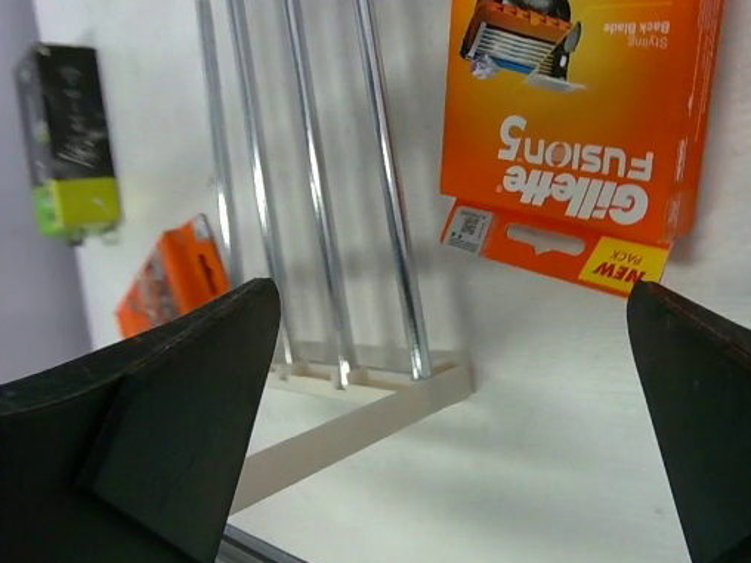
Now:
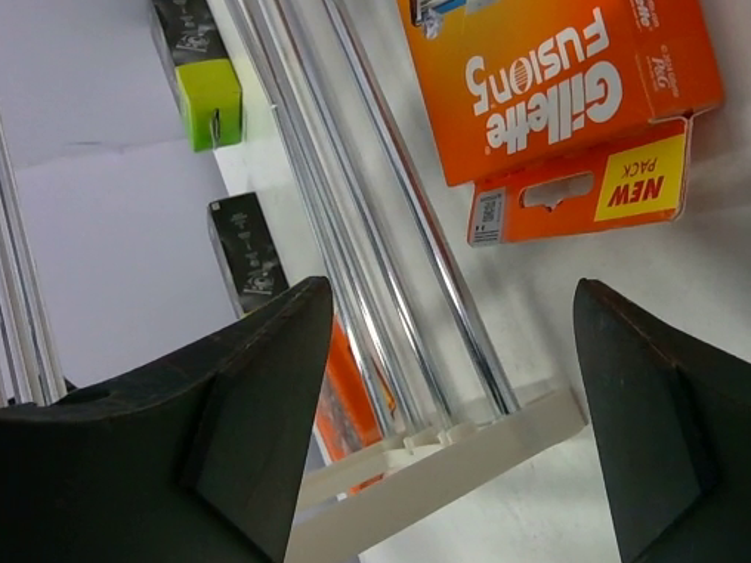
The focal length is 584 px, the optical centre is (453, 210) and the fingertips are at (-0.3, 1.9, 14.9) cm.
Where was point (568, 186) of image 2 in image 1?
[557, 241]
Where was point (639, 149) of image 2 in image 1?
[628, 244]
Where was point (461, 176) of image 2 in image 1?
[460, 193]
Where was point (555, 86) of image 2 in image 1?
[588, 178]
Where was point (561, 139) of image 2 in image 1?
[578, 217]
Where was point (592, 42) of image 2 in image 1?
[635, 170]
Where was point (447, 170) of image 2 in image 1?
[445, 180]
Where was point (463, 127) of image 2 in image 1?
[480, 159]
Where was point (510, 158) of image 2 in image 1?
[520, 205]
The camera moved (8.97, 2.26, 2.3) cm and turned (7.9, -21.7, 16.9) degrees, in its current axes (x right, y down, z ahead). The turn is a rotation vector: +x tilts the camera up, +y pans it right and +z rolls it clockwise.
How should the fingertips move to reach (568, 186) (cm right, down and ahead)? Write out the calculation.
In image 1: (557, 241)
Lens distortion: small
Without the rotation = (557, 241) rotated by (-7.9, 21.7, -16.9) degrees = (834, 260)
Parallax in x = 834 − 568 = 266 px
Pixels from centre = 834 − 453 = 381 px
Depth = (focal length × move right − pixels from centre × move ahead) / parallax = (584 × 8.97 − 381 × 2.3) / 266 = (5238.48 − 876.3) / 266 = 4362.18 / 266 = 16.4 cm
Right of the camera = (x − centre x) × depth / focal length = (568 − 453) × 16.4 / 584 = 3.2 cm
Down from the camera = (y − centre y) × depth / focal length = (186 − 210) × 16.4 / 584 = -0.7 cm
From the fingertips = (right, down, depth) − fingertips = (3.2, -0.7, 16.4) − (-0.3, 1.9, 14.9) = (3.5, -2.6, 1.5) cm
Between the fingers? no
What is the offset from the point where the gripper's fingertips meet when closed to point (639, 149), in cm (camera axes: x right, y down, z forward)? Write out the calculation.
In image 1: (628, 244)
Lens distortion: small
Without the rotation = (628, 244) rotated by (-7.9, 21.7, -16.9) degrees = (934, 239)
Parallax in x = 934 − 639 = 295 px
Pixels from centre = 934 − 453 = 481 px
Depth = (focal length × move right − pixels from centre × move ahead) / parallax = (584 × 8.97 − 481 × 2.3) / 295 = (5238.48 − 1106.3) / 295 = 4132.18 / 295 = 14.0 cm
Right of the camera = (x − centre x) × depth / focal length = (639 − 453) × 14.0 / 584 = 4.5 cm
Down from the camera = (y − centre y) × depth / focal length = (149 − 210) × 14.0 / 584 = -1.5 cm
From the fingertips = (right, down, depth) − fingertips = (4.5, -1.5, 14.0) − (-0.3, 1.9, 14.9) = (4.8, -3.4, -0.9) cm
Between the fingers? no
